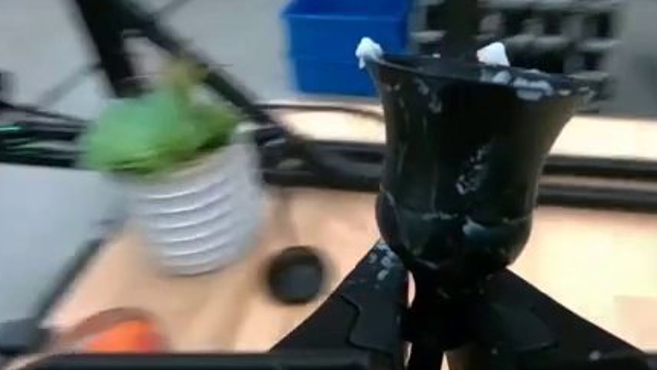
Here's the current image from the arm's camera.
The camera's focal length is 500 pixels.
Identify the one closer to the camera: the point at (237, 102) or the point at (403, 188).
the point at (403, 188)
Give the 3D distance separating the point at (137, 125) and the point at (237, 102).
113mm
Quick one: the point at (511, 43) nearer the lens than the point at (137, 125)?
no
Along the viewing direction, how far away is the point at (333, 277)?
484mm
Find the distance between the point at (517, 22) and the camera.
2089mm
